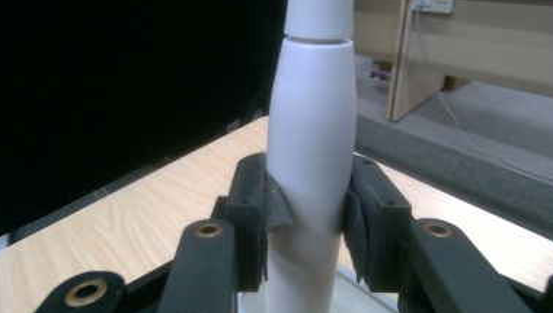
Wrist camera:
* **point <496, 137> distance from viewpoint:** 5.9 feet
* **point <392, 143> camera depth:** 6.1 feet
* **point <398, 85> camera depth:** 6.2 feet
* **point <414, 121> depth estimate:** 6.6 feet
